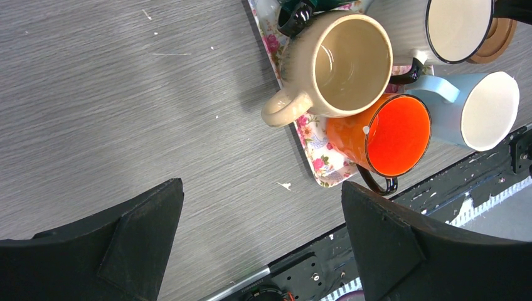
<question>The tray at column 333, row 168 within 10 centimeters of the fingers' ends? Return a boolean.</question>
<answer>False</answer>
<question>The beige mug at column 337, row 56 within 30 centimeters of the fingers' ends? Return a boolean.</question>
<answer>True</answer>
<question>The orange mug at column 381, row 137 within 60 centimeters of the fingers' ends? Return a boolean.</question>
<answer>True</answer>
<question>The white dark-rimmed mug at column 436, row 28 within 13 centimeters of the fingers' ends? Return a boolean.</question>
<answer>False</answer>
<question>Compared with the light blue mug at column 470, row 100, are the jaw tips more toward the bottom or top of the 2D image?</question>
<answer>Bottom</answer>
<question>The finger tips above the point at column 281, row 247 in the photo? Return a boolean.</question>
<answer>True</answer>
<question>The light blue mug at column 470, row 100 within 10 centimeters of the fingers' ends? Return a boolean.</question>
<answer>False</answer>
